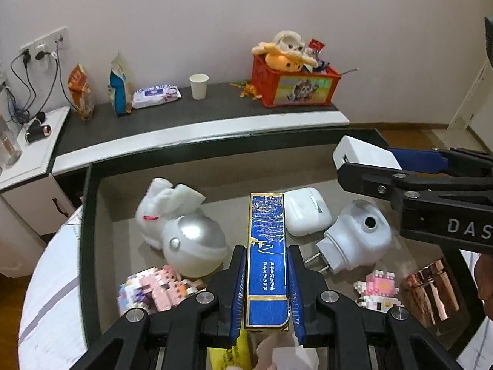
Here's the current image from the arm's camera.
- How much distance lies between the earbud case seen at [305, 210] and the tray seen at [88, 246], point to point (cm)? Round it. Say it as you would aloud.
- seventeen centimetres
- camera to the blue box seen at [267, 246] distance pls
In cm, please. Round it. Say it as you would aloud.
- eleven centimetres
